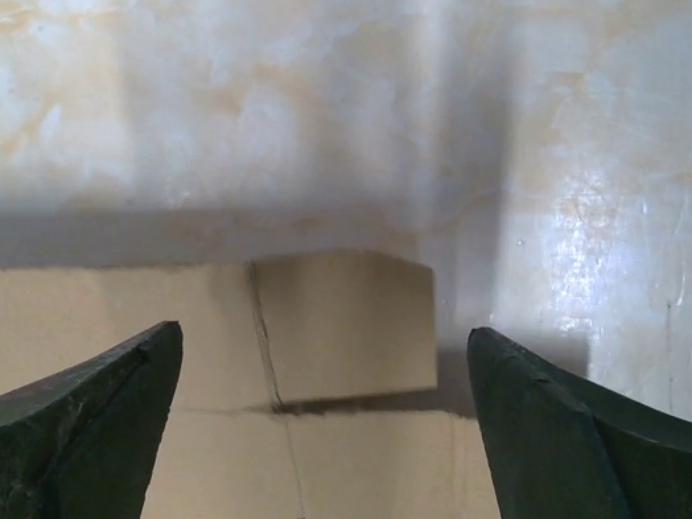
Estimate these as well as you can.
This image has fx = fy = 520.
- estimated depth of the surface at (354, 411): 0.193 metres
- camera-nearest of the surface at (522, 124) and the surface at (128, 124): the surface at (522, 124)
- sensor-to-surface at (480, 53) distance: 0.180 metres
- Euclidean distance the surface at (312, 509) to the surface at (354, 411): 0.051 metres
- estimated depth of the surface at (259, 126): 0.203 metres
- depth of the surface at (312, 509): 0.209 metres
